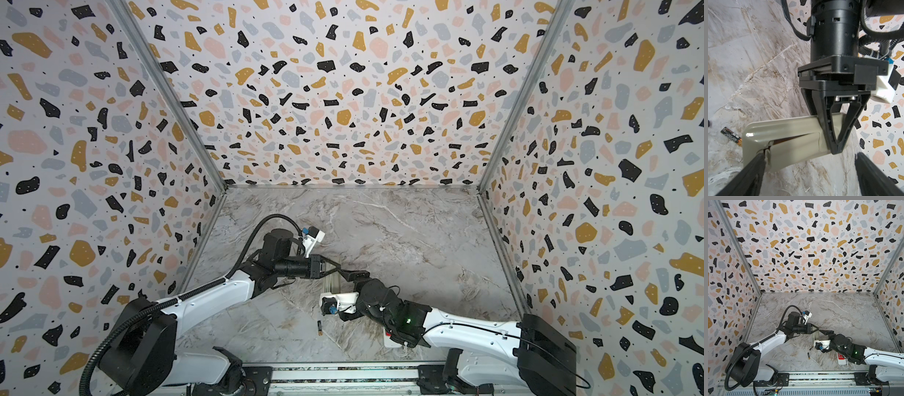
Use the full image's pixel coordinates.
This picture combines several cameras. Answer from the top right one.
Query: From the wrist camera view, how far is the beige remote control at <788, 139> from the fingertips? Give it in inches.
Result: 1.4
